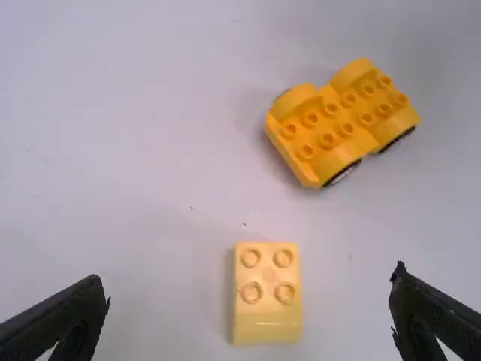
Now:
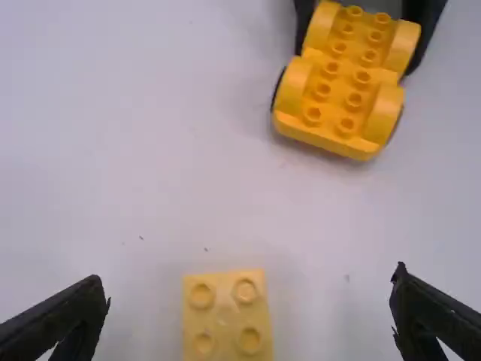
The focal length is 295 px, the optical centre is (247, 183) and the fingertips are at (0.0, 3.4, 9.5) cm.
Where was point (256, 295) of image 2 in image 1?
[291, 261]
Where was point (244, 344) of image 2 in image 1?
[282, 295]
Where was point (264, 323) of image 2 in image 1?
[297, 282]
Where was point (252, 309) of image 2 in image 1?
[288, 271]
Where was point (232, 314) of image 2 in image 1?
[273, 273]
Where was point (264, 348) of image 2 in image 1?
[296, 300]
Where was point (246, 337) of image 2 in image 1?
[283, 290]
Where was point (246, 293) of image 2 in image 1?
[283, 259]
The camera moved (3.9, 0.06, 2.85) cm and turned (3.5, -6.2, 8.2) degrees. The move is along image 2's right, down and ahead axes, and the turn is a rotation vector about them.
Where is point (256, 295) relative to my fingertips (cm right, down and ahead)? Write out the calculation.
Match in image 1: (291, 261)
Lens distortion: small
With the camera's turn undone = (291, 261) rotated by (-3.5, 6.2, -8.2) degrees = (338, 273)
Parallax in x = 338 − 256 = 82 px
Pixels from centre = 338 − 247 = 91 px
Depth = (focal length × move right − pixels from centre × move ahead) / parallax = (295 × 3.9 − 91 × 2.85) / 82 = (1150.5 − 259.35) / 82 = 891.15 / 82 = 10.9 cm
Right of the camera = (x − centre x) × depth / focal length = (256 − 247) × 10.9 / 295 = 0.3 cm
Down from the camera = (y − centre y) × depth / focal length = (295 − 183) × 10.9 / 295 = 4.1 cm
From the fingertips = (right, down, depth) − fingertips = (0.3, 4.1, 10.9) − (0.0, 3.4, 9.5) = (0.3, 0.7, 1.4) cm
If I closed now, would that point be between the fingertips? maybe
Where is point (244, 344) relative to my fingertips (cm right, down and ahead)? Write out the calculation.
Match in image 1: (282, 295)
Lens distortion: small
With the camera's turn undone = (282, 295) rotated by (-3.5, 6.2, -8.2) degrees = (334, 310)
Parallax in x = 334 − 244 = 90 px
Pixels from centre = 334 − 247 = 87 px
Depth = (focal length × move right − pixels from centre × move ahead) / parallax = (295 × 3.9 − 87 × 2.85) / 90 = (1150.5 − 247.95) / 90 = 902.55 / 90 = 10.0 cm
Right of the camera = (x − centre x) × depth / focal length = (244 − 247) × 10.0 / 295 = -0.1 cm
Down from the camera = (y − centre y) × depth / focal length = (344 − 183) × 10.0 / 295 = 5.5 cm
From the fingertips = (right, down, depth) − fingertips = (-0.1, 5.5, 10.0) − (0.0, 3.4, 9.5) = (-0.1, 2.1, 0.5) cm
If I closed now, would that point be between the fingertips? no
